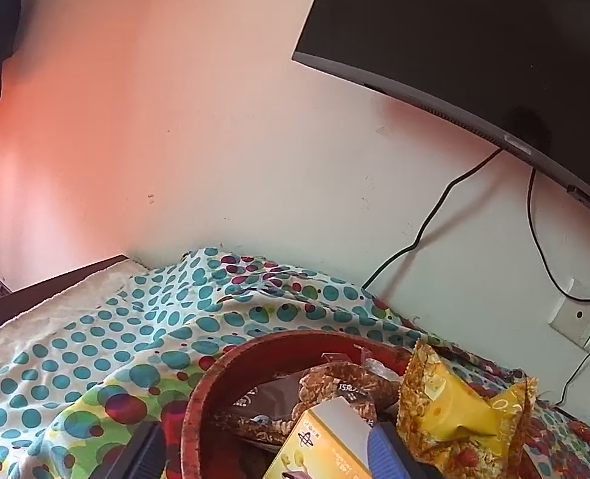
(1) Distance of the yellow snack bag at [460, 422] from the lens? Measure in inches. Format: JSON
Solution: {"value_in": 7.6}
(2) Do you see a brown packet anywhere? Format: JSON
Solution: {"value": true}
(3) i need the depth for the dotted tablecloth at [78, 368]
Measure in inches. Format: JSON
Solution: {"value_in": 15.8}
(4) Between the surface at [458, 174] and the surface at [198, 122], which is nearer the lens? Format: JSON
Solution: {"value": "surface at [458, 174]"}
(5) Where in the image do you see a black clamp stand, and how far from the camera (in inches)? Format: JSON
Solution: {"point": null, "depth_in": null}
